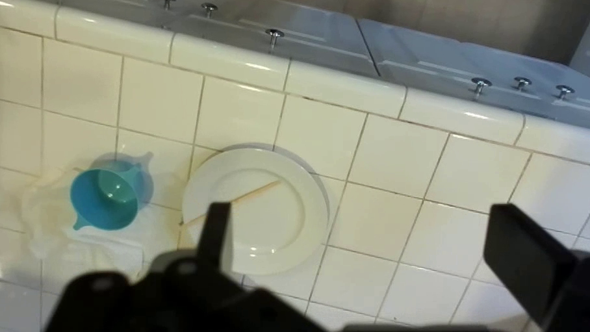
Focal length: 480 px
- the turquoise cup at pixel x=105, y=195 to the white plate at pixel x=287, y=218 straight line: 27.5 centimetres
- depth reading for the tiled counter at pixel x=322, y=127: 64.8 centimetres
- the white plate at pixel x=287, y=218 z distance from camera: 69.6 centimetres
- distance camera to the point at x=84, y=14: 61.3 centimetres
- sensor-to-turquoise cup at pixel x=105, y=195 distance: 70.2 centimetres
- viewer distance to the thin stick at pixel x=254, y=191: 68.2 centimetres
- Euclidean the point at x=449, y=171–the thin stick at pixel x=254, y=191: 27.2 centimetres
